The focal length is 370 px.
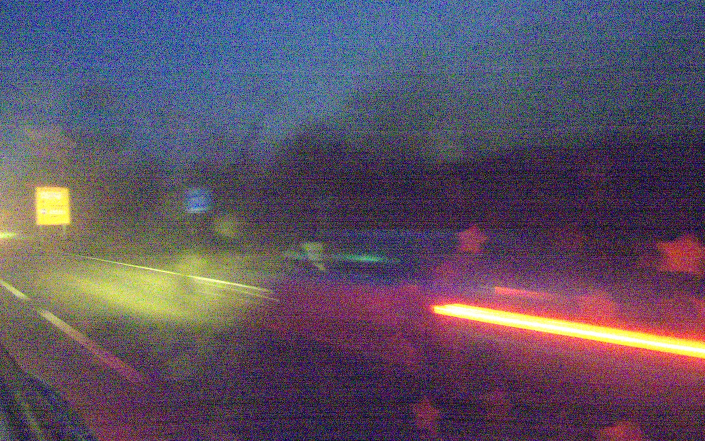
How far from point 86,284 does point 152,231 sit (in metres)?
18.1

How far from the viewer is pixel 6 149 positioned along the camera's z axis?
108 feet

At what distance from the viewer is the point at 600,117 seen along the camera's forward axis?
8.92 metres

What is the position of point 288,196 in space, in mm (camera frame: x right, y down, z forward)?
(-2717, -1003, 16953)

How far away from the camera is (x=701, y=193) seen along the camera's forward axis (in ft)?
26.4

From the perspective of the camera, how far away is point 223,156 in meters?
24.1

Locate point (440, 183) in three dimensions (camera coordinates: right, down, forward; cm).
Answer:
(297, -111, 1166)

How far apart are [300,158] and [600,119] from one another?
12.8 meters

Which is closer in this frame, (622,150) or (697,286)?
(697,286)

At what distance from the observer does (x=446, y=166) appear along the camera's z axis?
1314cm

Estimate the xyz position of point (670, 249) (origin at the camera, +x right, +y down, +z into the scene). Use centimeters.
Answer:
(680, 61, 770)

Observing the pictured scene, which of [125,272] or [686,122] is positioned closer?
[686,122]

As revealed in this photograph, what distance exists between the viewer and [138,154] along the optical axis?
40.2 meters

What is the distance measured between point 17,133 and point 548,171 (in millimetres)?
42590

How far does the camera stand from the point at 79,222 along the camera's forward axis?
125ft

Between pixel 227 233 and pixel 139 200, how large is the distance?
51.0ft

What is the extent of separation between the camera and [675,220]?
25.9ft

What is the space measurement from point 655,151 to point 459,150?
475 cm

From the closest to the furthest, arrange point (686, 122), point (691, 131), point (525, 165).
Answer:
1. point (691, 131)
2. point (686, 122)
3. point (525, 165)

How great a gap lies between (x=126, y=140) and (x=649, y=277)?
58892 mm

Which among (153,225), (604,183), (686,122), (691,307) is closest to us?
(691,307)

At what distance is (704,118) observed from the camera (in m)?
8.66

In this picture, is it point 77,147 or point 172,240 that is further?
point 77,147
